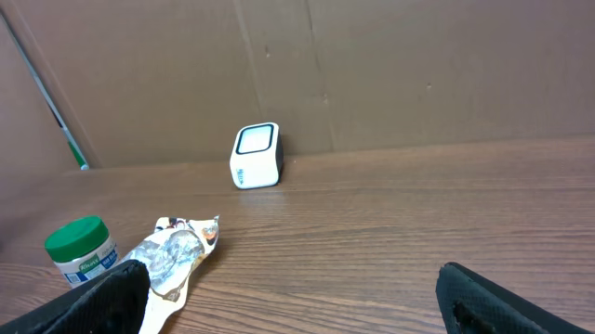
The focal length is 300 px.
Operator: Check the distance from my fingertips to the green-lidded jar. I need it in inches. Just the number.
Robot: 15.1
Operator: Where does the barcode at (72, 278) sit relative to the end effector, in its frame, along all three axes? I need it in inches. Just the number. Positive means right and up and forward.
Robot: (-11.1, -8.5, 8.3)
